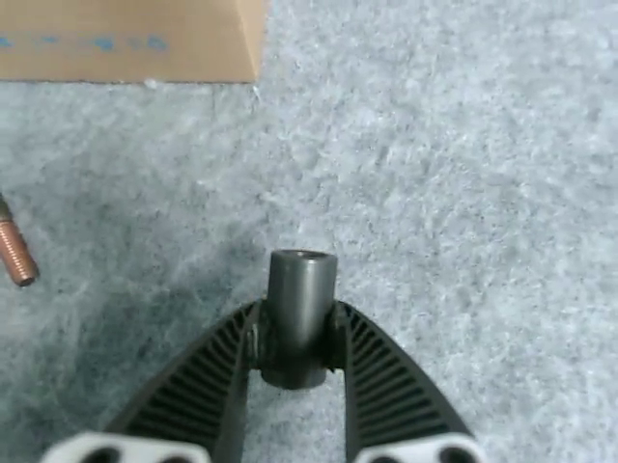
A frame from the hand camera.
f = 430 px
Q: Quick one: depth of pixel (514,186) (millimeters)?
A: 177 millimeters
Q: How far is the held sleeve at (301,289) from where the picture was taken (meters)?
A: 0.121 meters
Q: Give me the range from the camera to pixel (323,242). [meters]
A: 0.175 meters
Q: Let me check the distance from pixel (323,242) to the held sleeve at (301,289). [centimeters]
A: 5.5 centimeters
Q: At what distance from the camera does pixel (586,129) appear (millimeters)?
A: 185 millimeters
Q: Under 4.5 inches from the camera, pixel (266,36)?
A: No
